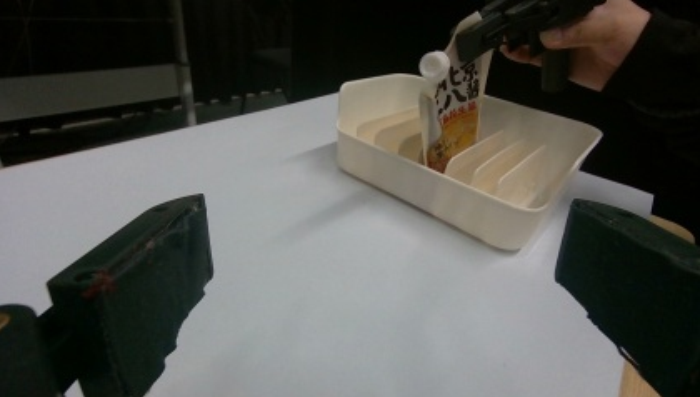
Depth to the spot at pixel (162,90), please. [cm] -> The spot at pixel (162,90) sits about 168.7 cm away.
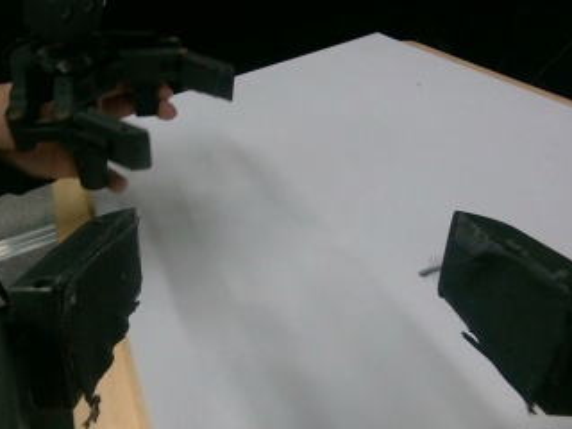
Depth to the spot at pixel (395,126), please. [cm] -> The spot at pixel (395,126) sits about 44.4 cm away.
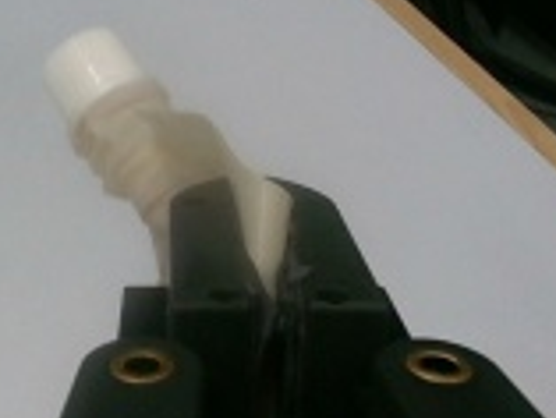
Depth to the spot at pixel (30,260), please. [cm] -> The spot at pixel (30,260) sits about 34.7 cm away.
